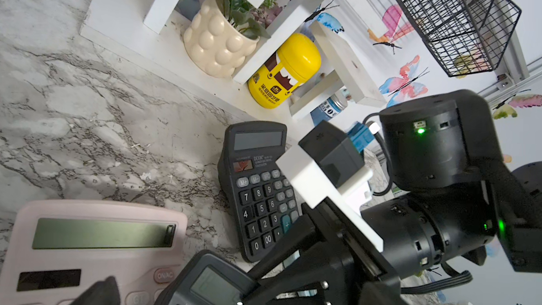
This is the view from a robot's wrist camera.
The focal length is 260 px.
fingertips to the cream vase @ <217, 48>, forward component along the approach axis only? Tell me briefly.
Still 13.2 in.
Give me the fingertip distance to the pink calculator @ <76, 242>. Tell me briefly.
It's 5.5 in.
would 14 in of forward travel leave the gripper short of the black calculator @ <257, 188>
Nope.
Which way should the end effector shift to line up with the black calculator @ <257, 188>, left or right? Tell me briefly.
Right, no doubt.
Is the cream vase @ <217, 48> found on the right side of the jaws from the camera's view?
Nope.
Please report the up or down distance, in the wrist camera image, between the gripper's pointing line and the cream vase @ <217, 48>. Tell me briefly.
Shift 1.3 in up to line up.
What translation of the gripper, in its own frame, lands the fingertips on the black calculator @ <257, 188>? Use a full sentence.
The gripper should go 0.9 in right, 3.7 in down and 7.6 in forward.
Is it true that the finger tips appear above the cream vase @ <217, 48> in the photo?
Nope.
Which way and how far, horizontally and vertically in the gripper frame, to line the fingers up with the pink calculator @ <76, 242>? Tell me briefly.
Shift 4.4 in left and 1.9 in down.
